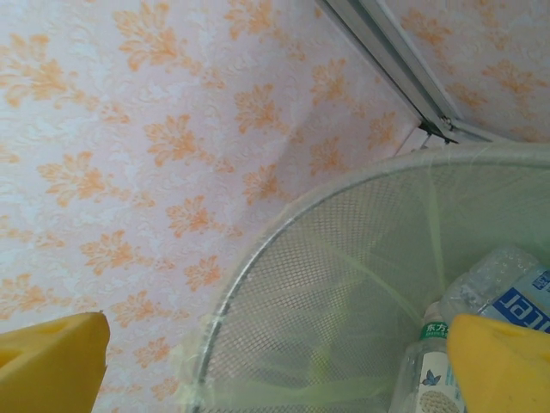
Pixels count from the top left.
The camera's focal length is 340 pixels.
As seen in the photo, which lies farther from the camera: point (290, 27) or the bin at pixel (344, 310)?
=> Point (290, 27)
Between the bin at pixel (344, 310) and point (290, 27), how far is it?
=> 0.270 m
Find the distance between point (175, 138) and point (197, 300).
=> 0.235 m
